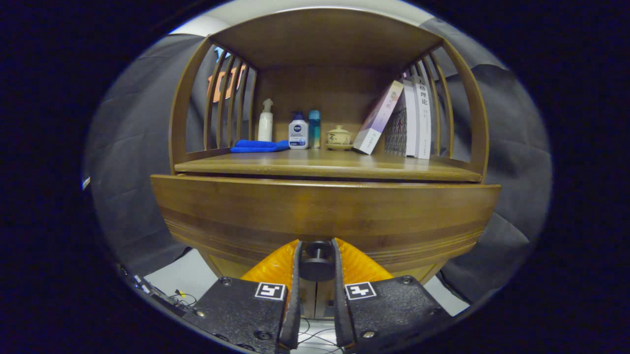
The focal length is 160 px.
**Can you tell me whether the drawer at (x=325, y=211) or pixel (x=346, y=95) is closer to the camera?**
drawer at (x=325, y=211)

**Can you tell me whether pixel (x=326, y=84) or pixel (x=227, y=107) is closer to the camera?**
pixel (x=227, y=107)

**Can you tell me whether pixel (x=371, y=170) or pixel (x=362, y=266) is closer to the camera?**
pixel (x=362, y=266)

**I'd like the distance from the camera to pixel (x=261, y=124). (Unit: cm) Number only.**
43.9

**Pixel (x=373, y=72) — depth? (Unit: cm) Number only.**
39.8

